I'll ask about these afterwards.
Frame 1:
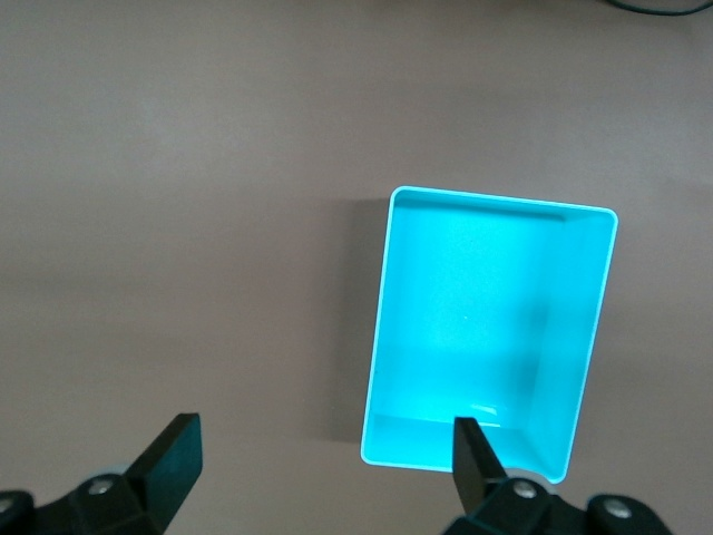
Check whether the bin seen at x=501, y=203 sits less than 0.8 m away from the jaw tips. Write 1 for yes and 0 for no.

1

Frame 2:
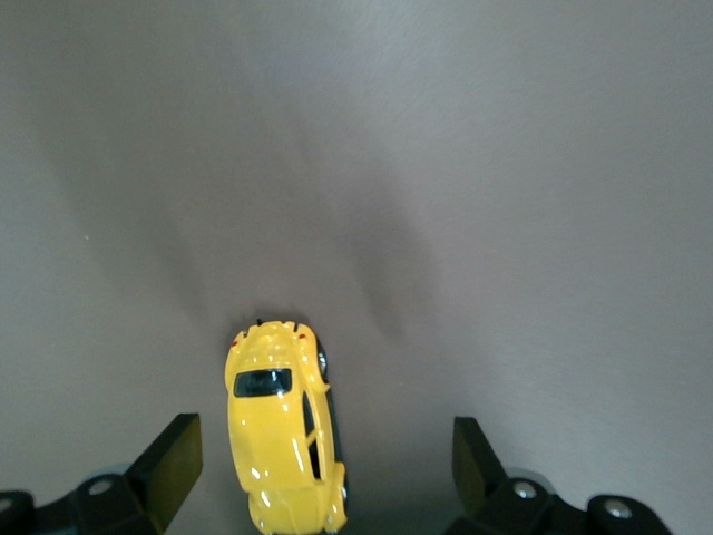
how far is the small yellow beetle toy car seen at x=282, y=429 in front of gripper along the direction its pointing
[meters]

0.02

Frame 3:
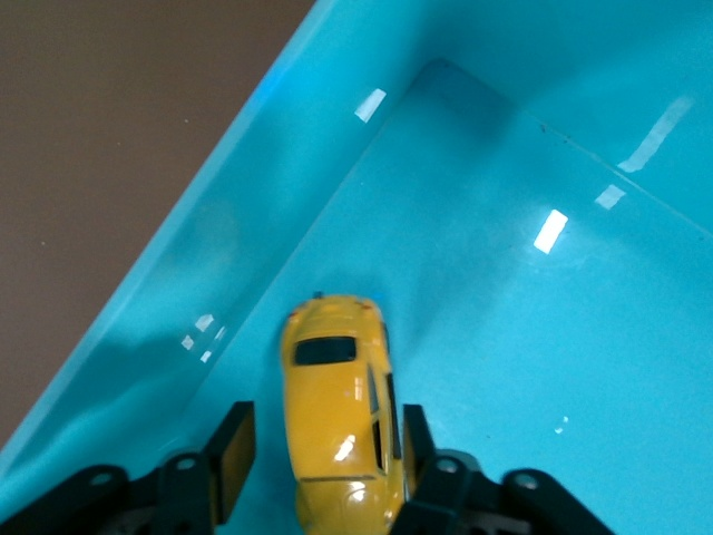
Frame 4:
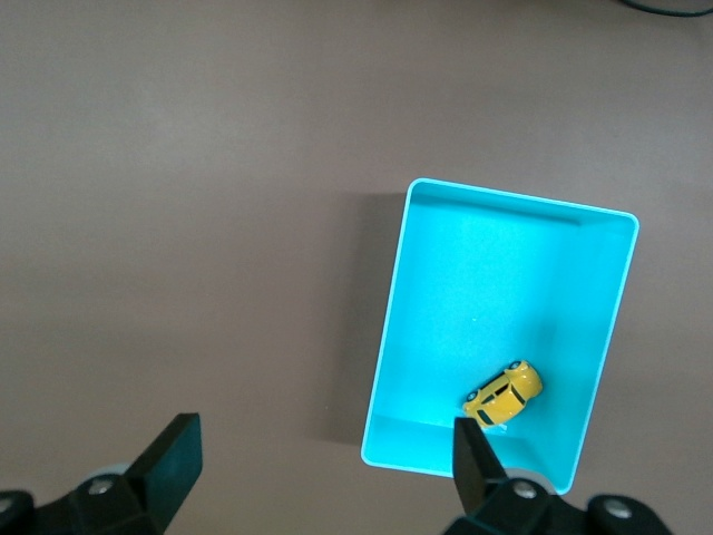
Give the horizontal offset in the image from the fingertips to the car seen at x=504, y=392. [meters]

right: 0.19

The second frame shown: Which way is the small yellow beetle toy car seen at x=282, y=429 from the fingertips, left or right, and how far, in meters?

left: 0.02

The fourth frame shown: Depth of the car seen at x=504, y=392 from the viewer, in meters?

0.53

